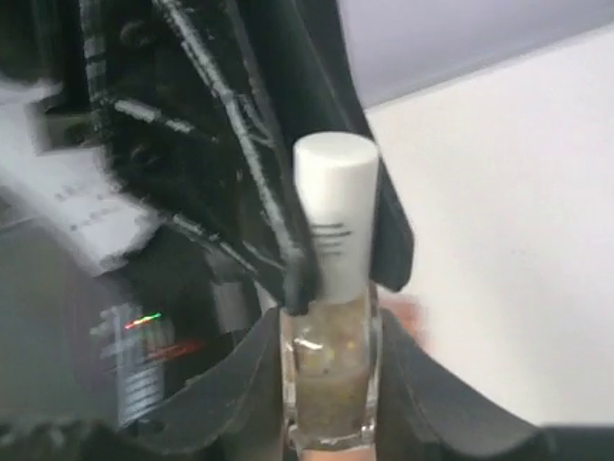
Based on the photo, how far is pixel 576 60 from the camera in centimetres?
72.9

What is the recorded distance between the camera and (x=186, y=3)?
112 mm

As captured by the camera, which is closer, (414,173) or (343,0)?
(414,173)

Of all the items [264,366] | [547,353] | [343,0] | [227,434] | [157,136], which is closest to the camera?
[227,434]

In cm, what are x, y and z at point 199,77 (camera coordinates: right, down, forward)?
(-2.2, -3.1, 11.5)

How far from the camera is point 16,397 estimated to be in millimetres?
565

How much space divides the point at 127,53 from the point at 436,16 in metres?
0.775

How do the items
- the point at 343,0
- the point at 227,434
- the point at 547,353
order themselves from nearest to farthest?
the point at 227,434 → the point at 547,353 → the point at 343,0

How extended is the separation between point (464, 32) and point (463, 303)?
492mm

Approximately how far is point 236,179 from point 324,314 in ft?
0.106

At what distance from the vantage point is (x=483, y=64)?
0.774 meters

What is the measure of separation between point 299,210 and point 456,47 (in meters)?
0.846

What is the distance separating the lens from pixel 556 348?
0.498 metres

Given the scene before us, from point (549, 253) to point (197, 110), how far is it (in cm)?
52.1

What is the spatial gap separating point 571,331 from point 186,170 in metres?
0.479

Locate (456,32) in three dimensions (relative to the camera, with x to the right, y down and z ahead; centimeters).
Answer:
(22.8, -30.2, 84.8)

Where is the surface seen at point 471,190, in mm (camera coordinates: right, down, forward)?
(190, -46, 633)

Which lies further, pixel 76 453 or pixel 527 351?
pixel 527 351

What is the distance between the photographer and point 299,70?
0.122 meters

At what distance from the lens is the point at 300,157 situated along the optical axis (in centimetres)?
10.3

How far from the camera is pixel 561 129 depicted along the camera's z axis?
660 millimetres

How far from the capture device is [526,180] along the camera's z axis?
62.4cm
